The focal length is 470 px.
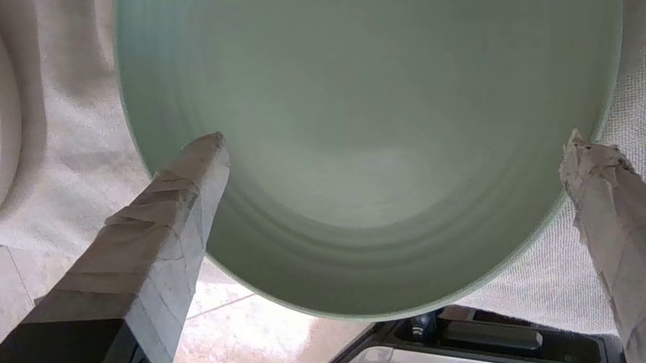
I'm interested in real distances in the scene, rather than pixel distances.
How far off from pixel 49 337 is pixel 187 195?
40 mm

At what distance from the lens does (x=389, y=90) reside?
169 mm

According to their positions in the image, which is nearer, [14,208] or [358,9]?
[358,9]

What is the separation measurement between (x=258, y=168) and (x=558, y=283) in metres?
0.125

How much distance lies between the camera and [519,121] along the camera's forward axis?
0.147m

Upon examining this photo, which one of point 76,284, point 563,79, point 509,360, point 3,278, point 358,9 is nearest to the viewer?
point 76,284

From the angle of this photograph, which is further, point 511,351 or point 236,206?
point 511,351

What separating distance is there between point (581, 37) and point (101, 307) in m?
0.135

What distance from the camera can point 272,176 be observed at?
0.201 m

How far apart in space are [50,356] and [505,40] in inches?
5.57

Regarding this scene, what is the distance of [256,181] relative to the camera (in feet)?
0.668

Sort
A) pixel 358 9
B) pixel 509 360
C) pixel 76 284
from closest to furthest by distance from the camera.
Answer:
pixel 76 284 → pixel 358 9 → pixel 509 360

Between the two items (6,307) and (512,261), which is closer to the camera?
(512,261)

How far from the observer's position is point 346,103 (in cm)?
17.8

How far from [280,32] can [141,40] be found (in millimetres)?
65

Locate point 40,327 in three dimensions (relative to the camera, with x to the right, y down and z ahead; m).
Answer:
(-0.044, 0.023, 0.076)

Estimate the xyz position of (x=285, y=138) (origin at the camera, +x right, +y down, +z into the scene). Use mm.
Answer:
(-15, -18, 195)

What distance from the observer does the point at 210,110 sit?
8.09 inches

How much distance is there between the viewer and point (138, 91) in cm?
20.6

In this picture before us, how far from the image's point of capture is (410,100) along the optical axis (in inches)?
6.53

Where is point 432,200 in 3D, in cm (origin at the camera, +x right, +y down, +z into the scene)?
(4.1, 0.7, 17.1)

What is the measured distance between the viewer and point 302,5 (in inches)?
6.82

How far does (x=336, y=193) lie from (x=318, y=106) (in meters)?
0.036
